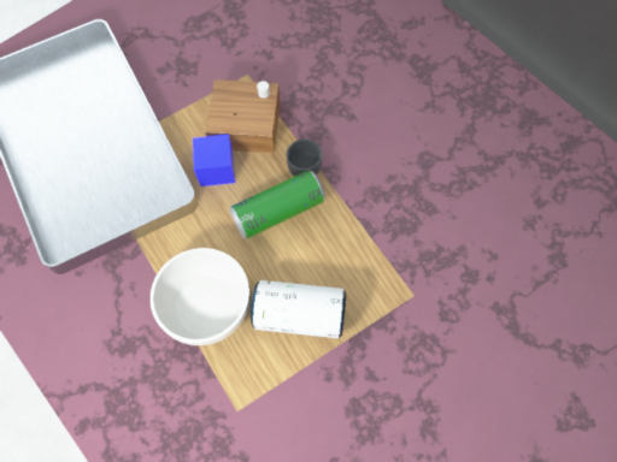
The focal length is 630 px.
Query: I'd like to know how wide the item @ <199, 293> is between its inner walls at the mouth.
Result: 12.2 centimetres.
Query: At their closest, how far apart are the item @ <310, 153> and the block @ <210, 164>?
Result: 8.1 centimetres.
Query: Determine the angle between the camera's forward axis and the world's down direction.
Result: 23 degrees.
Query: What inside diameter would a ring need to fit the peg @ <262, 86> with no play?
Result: 1.7 centimetres.
